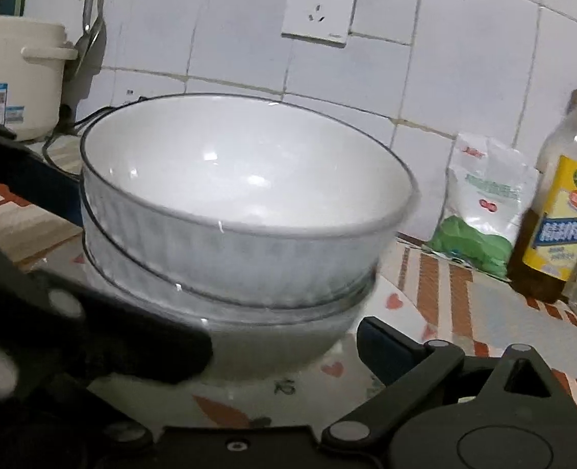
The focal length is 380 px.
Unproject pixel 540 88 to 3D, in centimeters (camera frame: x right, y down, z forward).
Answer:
(31.2, -17.3, 36.2)

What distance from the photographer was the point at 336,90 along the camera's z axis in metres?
0.455

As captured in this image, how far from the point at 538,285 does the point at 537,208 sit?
0.283 ft

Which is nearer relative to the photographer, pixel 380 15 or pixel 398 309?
pixel 398 309

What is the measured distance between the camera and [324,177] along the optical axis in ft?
0.545

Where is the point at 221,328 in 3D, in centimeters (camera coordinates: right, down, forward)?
(-1.8, 2.6, 10.2)

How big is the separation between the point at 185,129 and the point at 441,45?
37.4 centimetres

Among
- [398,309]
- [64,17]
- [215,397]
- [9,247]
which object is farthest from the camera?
[64,17]

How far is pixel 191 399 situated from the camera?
5.65 inches

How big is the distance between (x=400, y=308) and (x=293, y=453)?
15.7cm

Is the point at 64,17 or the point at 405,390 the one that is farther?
the point at 64,17

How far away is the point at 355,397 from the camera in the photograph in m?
0.165

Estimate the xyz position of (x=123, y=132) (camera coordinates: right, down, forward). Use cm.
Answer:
(-6.5, -4.1, 13.7)

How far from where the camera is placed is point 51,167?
14.2 centimetres

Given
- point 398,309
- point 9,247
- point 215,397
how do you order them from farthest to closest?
point 9,247, point 398,309, point 215,397

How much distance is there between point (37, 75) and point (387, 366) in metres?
0.612

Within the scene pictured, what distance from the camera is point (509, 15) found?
346mm

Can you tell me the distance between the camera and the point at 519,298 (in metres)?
0.365

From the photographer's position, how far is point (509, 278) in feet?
1.296

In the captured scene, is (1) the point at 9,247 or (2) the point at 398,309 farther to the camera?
(1) the point at 9,247

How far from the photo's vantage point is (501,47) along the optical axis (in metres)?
0.365

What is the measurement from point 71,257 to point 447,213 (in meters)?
0.404

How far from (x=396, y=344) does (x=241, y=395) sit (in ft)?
0.248
